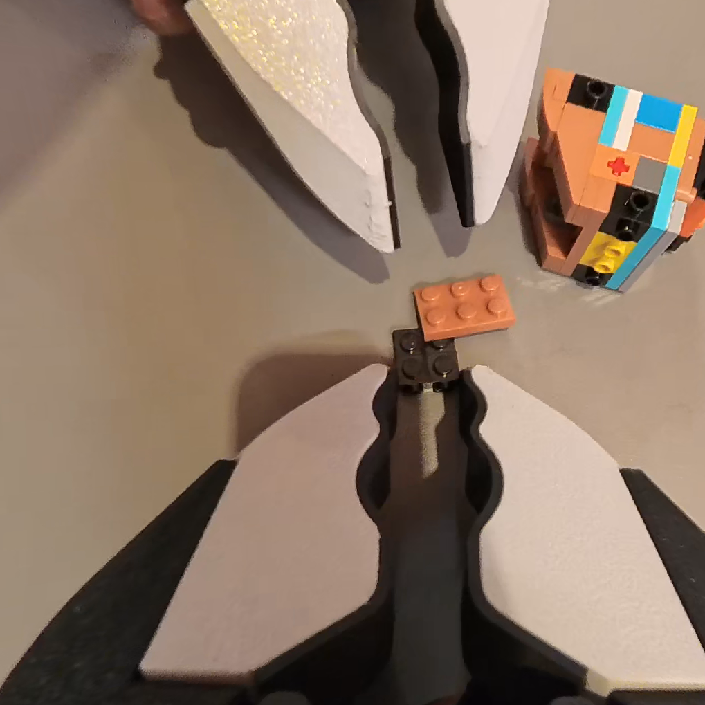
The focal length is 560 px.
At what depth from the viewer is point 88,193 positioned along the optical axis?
17.6 centimetres

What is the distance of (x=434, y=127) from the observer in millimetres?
169

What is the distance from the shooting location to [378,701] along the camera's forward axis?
0.125 m

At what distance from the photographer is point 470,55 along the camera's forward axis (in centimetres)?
11.2

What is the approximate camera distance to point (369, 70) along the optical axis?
178 millimetres

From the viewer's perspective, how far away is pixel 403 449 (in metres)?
0.142

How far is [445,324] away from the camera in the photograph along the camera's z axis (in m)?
0.143

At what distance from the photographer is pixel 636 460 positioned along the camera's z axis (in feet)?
0.436

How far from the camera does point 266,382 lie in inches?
6.01

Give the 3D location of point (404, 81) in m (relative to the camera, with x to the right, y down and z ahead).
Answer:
(0.019, -0.079, 0.175)
